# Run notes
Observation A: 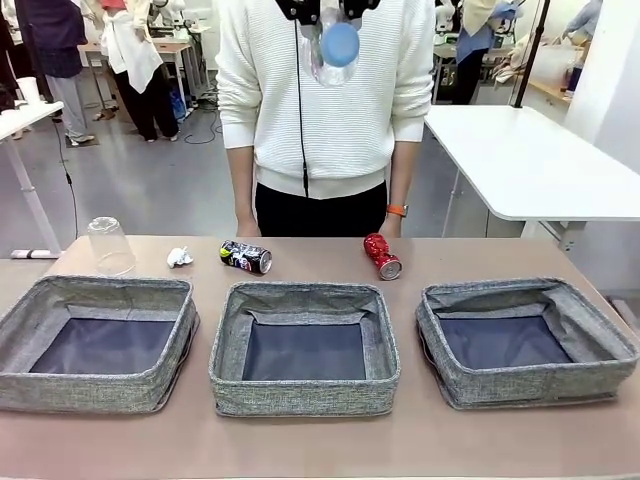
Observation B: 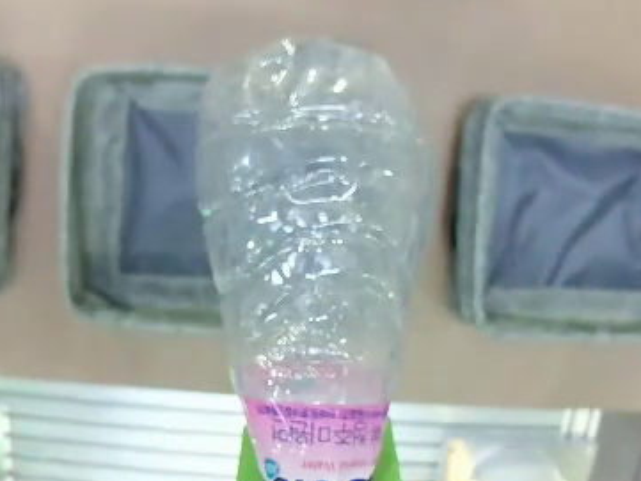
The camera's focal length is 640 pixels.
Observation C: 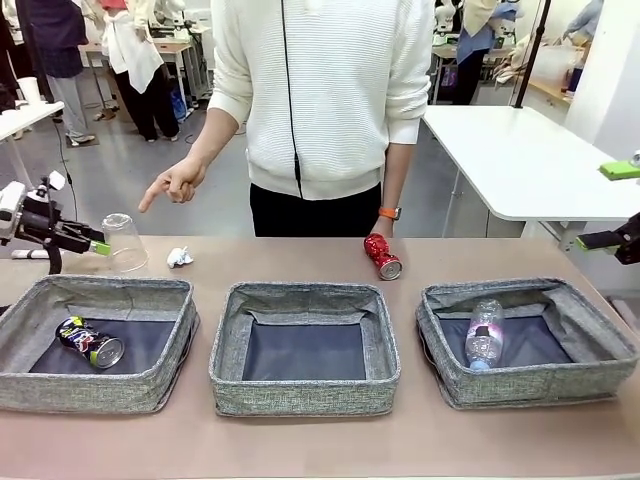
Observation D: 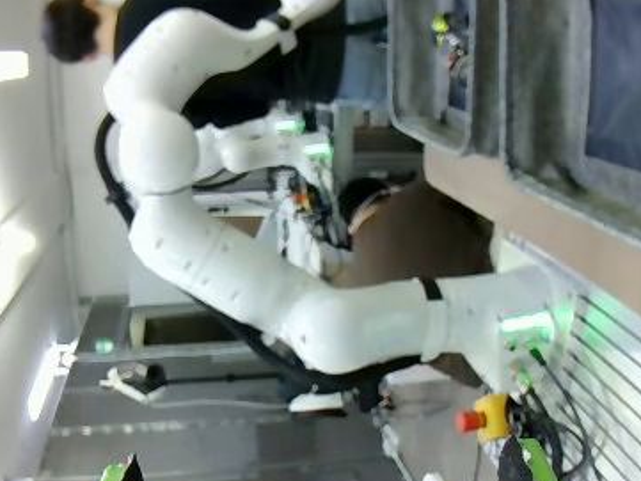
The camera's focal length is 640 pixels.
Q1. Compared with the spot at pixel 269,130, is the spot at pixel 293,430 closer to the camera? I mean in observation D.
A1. no

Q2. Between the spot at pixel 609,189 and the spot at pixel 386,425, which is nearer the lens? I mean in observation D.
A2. spot at pixel 609,189

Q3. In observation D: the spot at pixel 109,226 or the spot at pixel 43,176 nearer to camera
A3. spot at pixel 43,176

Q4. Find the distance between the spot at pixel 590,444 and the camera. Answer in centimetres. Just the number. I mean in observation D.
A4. 82.3

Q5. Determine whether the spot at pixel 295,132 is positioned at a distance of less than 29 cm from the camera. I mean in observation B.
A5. yes

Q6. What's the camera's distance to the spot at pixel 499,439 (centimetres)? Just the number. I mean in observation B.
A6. 84.4

